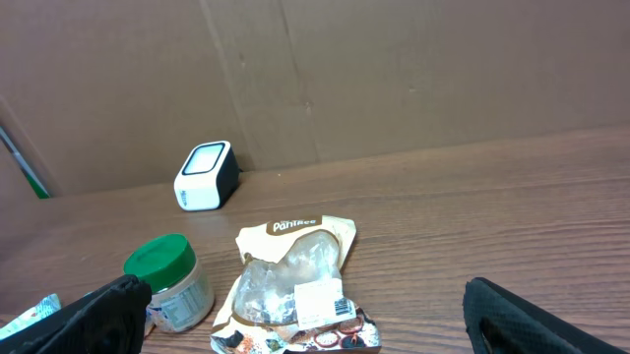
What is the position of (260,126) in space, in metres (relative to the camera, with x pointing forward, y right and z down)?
(0.654, -0.106, -0.101)

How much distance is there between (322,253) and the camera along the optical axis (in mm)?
336

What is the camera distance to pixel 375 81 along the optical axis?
56.7 centimetres

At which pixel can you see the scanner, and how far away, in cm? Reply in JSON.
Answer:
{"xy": [206, 177], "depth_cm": 56.2}

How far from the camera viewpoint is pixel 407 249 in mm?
370

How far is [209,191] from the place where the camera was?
56.0cm

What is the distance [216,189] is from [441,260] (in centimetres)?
38.0

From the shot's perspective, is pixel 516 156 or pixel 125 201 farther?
pixel 125 201

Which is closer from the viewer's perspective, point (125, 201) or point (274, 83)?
point (274, 83)

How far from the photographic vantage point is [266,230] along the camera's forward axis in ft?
1.271

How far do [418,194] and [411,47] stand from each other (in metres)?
0.249

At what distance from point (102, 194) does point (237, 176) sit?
0.414 metres

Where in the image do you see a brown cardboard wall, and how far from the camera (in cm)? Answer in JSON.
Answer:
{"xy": [394, 79], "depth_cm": 55.9}

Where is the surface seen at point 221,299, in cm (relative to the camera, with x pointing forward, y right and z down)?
(36.8, -10.4, 14.3)

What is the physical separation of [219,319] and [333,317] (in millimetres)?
107

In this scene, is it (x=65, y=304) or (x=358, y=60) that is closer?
(x=65, y=304)

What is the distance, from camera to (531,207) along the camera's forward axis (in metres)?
0.383

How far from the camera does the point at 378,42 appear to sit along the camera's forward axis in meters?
0.537

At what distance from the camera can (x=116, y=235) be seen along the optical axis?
0.579m
